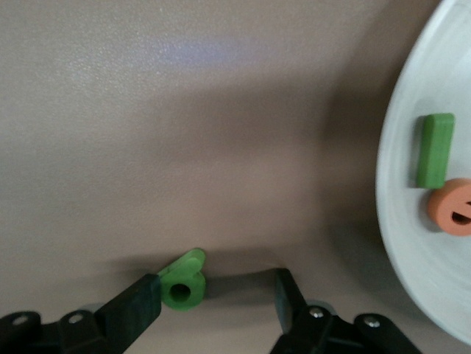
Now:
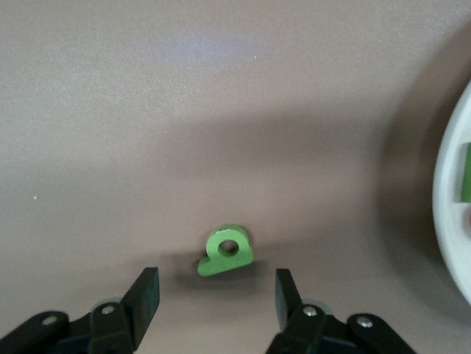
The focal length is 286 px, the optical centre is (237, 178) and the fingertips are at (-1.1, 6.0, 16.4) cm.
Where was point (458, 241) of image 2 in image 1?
[412, 232]
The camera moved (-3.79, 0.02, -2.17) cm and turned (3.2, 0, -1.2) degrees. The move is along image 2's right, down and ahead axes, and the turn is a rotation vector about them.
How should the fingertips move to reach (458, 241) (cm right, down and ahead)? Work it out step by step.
In image 1: (412, 232)
Lens distortion: small
With the camera's turn undone = (412, 232) rotated by (-3.2, 0, 1.2) degrees = (413, 252)
Parallax in x = 413 − 458 = -45 px
Pixels from centre = 413 − 237 = 176 px
Depth = (focal length × move right − pixels from centre × move ahead) ÷ parallax = (286 × (-3.79) − 176 × (-2.17)) ÷ (-45) = (-1083.94 − (-381.92)) ÷ (-45) = -702.02 ÷ (-45) = 15.6 cm
Right of the camera ≈ 12.3 cm
Down from the camera ≈ 3.5 cm
From the fingertips = (right, down, depth) − fingertips = (12.3, 3.5, 15.6) − (-1.1, 6.0, 16.4) = (13.4, -2.5, -0.8) cm
Would closing now pinch that exact spot? no
